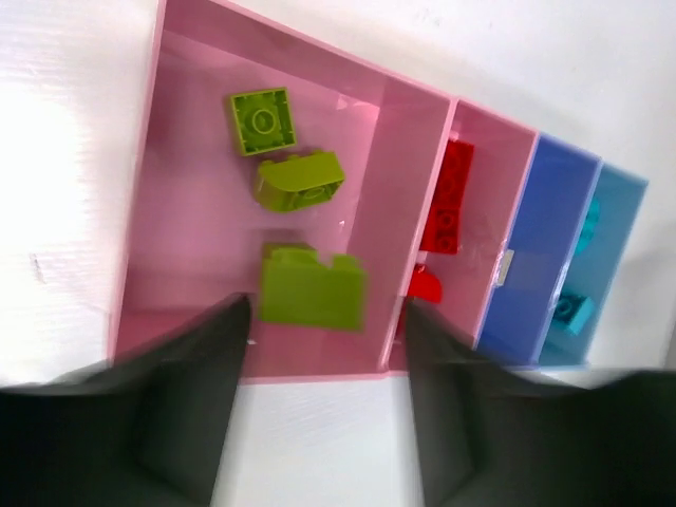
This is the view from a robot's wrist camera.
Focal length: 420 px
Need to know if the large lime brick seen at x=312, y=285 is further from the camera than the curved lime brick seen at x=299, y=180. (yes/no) No
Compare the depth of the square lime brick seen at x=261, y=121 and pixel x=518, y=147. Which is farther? Pixel x=518, y=147
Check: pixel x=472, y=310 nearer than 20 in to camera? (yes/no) Yes
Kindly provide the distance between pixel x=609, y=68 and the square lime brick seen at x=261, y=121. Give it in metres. 0.353 m
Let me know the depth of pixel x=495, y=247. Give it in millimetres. 276 mm
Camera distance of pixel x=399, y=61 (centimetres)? 28.3 cm
